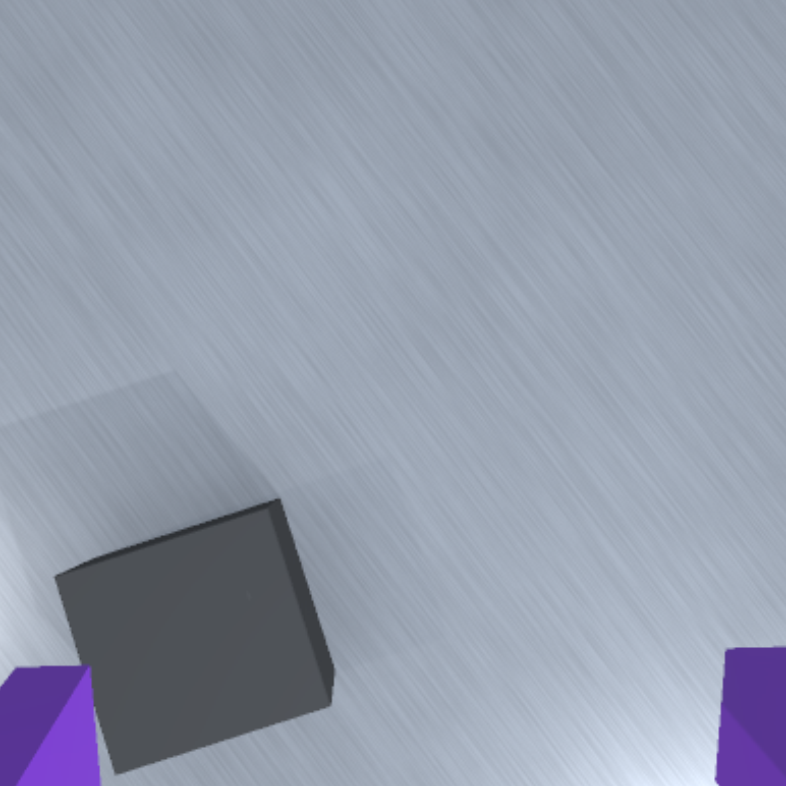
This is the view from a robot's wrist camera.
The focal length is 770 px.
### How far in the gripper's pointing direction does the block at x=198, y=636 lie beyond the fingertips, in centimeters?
9.3 centimeters.

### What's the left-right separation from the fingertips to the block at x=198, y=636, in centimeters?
4.1 centimeters left.

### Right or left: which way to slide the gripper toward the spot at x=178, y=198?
Left.

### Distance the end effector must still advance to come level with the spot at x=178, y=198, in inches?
5.8 inches.

